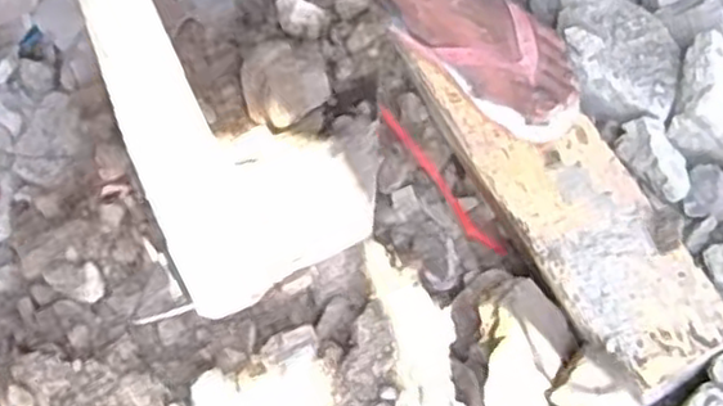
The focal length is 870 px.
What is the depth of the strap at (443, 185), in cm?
86.5
